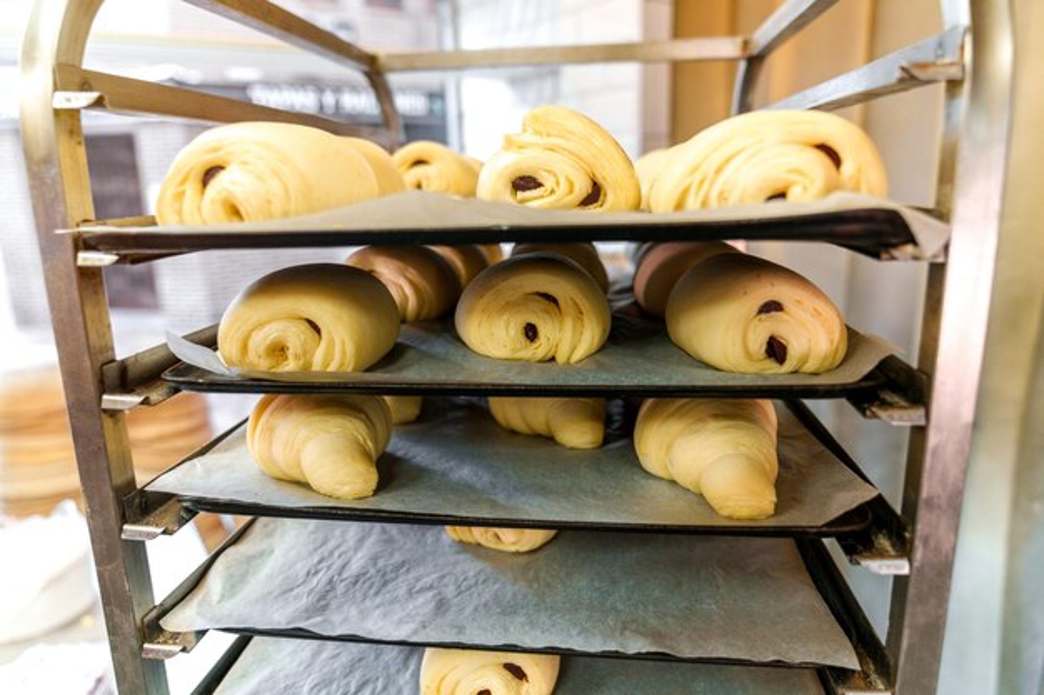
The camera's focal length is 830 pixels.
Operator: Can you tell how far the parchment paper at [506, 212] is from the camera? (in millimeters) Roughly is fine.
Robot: About 375 millimetres
